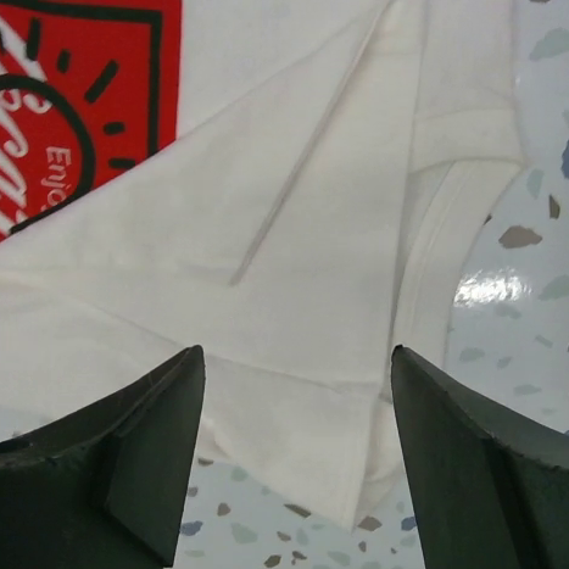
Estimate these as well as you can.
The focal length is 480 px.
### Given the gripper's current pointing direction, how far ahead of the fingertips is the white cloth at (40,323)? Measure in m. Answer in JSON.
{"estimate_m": 0.093}

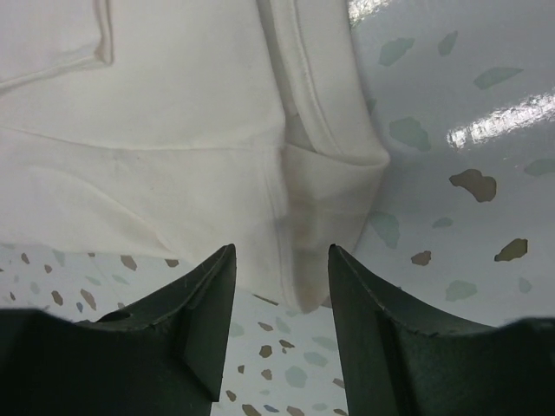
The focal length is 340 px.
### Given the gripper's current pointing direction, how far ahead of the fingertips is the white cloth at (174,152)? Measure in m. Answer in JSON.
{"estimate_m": 0.059}

